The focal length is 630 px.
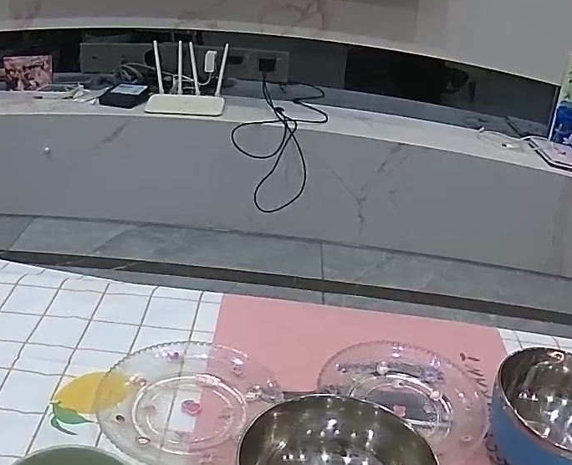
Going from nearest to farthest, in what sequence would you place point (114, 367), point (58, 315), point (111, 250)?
point (114, 367)
point (58, 315)
point (111, 250)

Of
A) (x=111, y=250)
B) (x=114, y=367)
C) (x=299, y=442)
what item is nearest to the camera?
(x=299, y=442)

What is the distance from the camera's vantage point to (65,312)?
23.07 inches

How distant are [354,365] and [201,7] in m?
1.364

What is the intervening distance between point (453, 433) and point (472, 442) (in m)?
0.018

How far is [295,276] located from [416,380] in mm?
954

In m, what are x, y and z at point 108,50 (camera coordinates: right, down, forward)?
(-0.491, -0.540, 1.704)

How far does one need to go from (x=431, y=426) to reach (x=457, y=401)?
0.046m

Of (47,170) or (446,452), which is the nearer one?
(446,452)

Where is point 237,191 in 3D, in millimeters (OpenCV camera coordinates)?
(-121, -105, 1601)

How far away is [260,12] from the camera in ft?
5.446

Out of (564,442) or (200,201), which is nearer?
(564,442)

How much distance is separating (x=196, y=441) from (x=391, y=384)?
0.184 meters

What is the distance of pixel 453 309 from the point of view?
1.458 meters

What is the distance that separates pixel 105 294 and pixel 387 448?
1.143 feet

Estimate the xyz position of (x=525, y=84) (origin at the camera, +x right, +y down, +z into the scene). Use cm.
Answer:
(71.3, -46.7, 174.5)

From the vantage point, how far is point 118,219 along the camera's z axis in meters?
1.639

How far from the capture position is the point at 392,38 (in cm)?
168.5

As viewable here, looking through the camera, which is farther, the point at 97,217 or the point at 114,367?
the point at 97,217

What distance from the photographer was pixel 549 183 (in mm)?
1571

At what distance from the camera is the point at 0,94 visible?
66.94 inches

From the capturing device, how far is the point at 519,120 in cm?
179.7

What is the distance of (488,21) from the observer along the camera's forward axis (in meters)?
1.641
